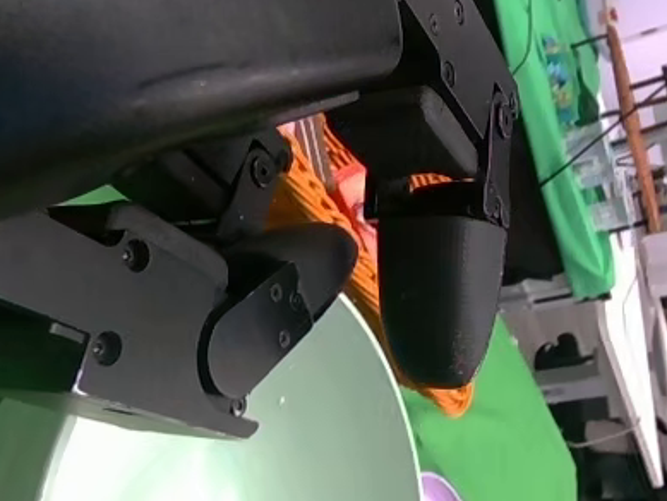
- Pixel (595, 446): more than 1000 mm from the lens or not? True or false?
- true
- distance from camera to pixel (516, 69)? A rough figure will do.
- I'd say 851 mm.
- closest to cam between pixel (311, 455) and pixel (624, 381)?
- Pixel (311, 455).
